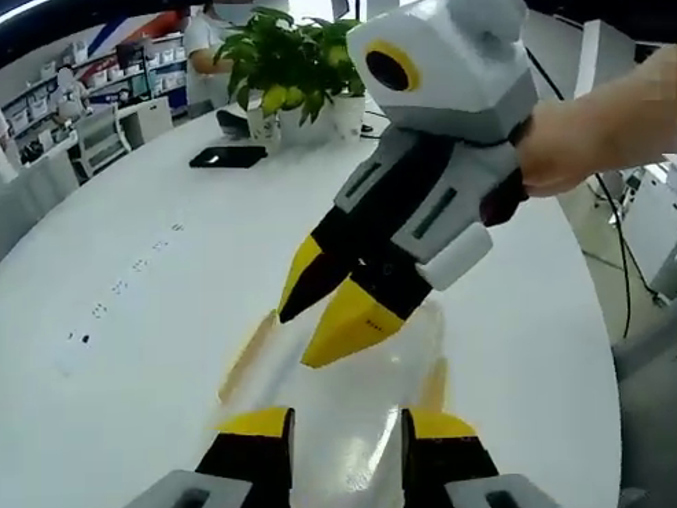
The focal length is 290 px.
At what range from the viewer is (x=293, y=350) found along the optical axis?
23.5cm

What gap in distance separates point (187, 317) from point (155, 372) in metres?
0.066

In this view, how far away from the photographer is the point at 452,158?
0.385ft

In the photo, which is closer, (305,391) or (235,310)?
(305,391)

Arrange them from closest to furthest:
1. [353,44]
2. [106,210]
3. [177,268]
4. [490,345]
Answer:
[353,44]
[490,345]
[177,268]
[106,210]

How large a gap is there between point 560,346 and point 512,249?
156 mm

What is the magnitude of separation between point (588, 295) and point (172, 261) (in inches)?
21.30

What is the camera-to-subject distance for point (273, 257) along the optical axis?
32.5 centimetres

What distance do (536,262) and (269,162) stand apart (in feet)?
1.598

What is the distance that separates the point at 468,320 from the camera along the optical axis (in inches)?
10.12

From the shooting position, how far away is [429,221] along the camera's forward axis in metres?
0.113

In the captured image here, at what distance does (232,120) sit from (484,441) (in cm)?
75.5

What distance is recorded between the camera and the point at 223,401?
0.196 metres

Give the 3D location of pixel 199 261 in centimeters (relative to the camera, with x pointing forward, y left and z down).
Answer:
(32.0, 16.6, 0.7)

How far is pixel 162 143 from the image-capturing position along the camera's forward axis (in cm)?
73.9

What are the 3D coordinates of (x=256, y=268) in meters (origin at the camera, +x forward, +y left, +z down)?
(0.311, 0.091, 0.015)

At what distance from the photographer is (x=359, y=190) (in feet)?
0.514

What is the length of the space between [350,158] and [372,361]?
41.9 cm

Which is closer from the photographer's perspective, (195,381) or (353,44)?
(353,44)

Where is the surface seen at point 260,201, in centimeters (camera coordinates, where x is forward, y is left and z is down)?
(42.1, 11.7, -8.0)

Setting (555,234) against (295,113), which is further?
(295,113)

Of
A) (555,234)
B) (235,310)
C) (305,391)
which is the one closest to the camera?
(305,391)

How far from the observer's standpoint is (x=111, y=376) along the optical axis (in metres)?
0.198
